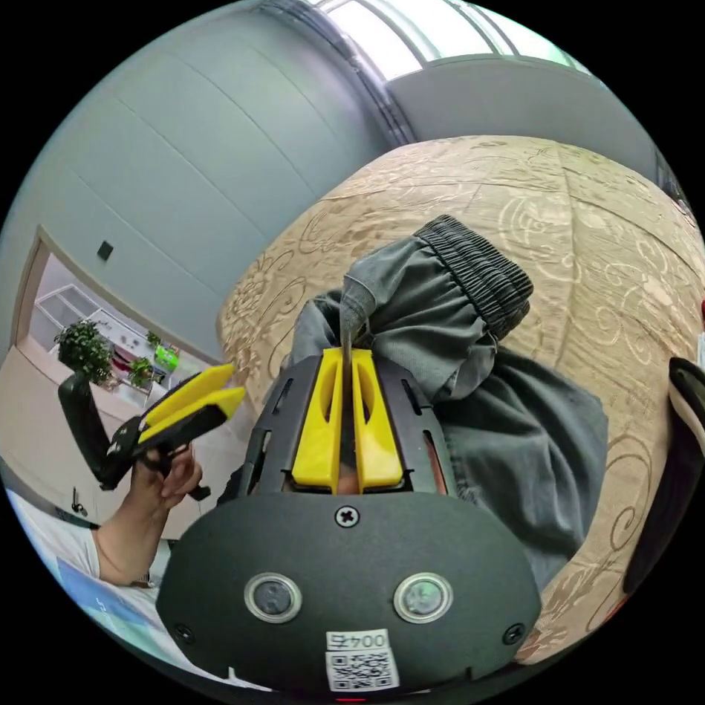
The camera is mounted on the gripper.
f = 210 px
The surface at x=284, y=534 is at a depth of 3.9 centimetres.
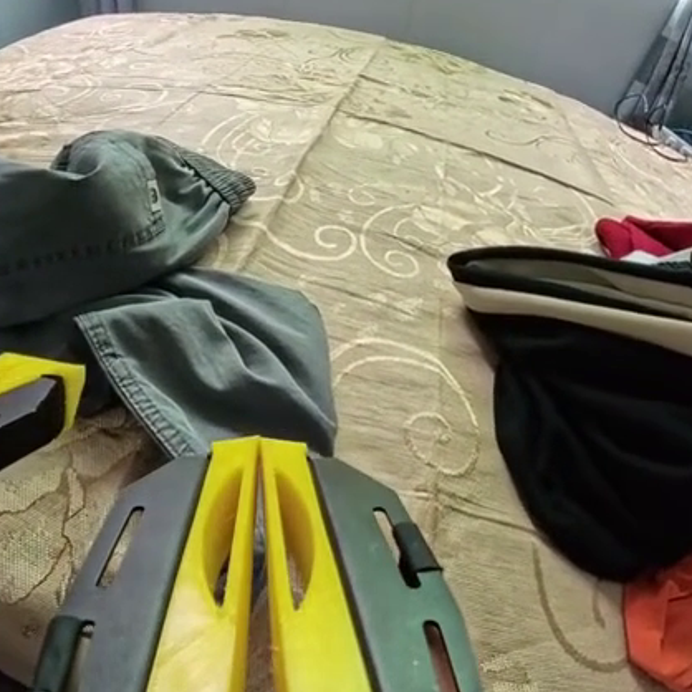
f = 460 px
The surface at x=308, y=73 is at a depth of 113.0 centimetres.
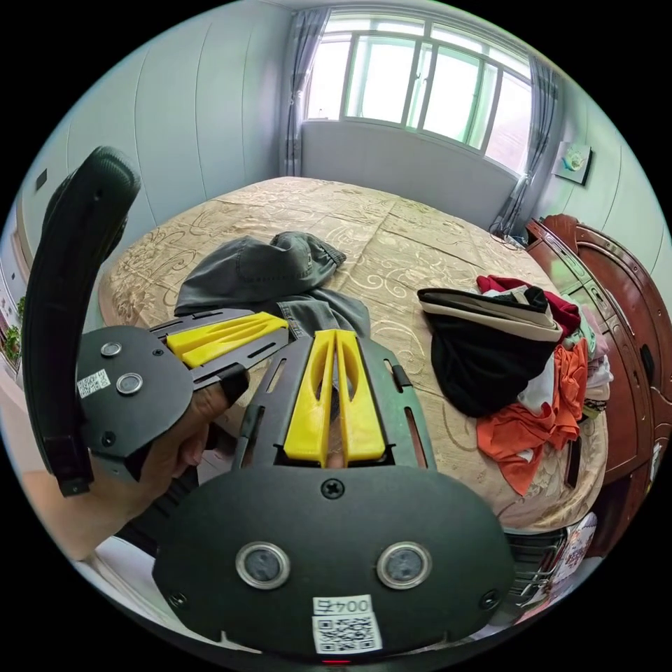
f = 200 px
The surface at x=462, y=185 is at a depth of 160.9 centimetres.
